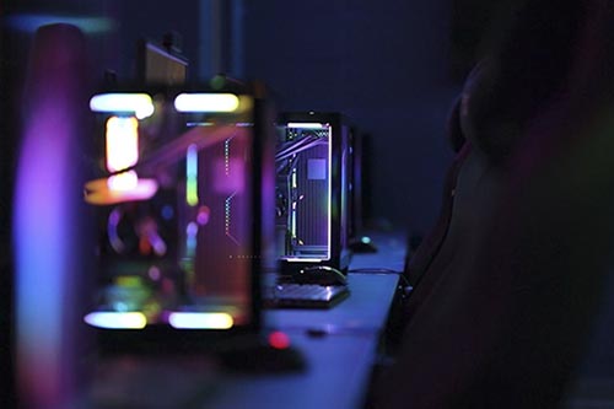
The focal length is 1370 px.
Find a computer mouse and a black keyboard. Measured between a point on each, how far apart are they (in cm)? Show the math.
Computer mouse: at (321, 275), depth ≈ 361.7 cm
Black keyboard: at (303, 295), depth ≈ 334.1 cm
Offset in the image plane ≈ 5.6 cm
Depth offset = 361.7 - 334.1 = 27.6 cm
Total distance = √(offset in the image plane² + depth offset²) = √(5.6² + 27.6²) = 28.2 cm
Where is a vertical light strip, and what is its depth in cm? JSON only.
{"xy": [329, 189], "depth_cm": 374.6}
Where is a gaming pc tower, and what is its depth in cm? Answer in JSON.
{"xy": [312, 190], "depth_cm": 370.0}
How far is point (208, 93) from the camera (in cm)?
277.8
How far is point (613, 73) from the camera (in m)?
2.145
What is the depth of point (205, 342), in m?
2.718
